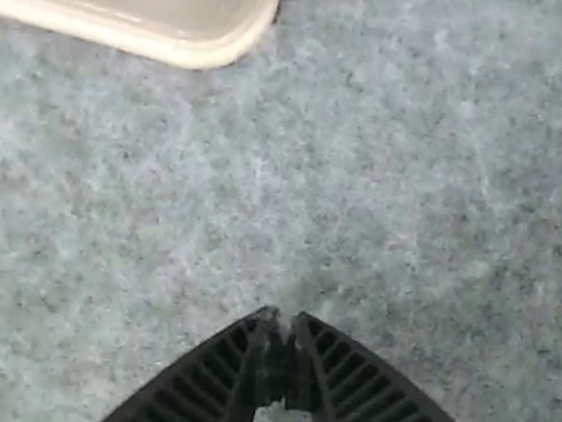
How far off is the spot at (47, 23) from whoever took this picture? No need to be exact. Reply in plain English. Measured from the camera, the spot at (47, 23) is 138 mm away.
Give the depth of the spot at (352, 66) relative to the camera. No need to be exact. Reply in plain English. The spot at (352, 66) has a depth from the camera of 141 mm.
If I drew a straight line from the spot at (540, 33) to the spot at (352, 66), how long would it be? No need to be exact. Reply in plain English. Between the spot at (540, 33) and the spot at (352, 66), the distance is 45 mm.
distance the spot at (489, 387) and the spot at (131, 67)
No need to be exact. Reply in plain English. The segment joining the spot at (489, 387) and the spot at (131, 67) has a length of 106 mm.
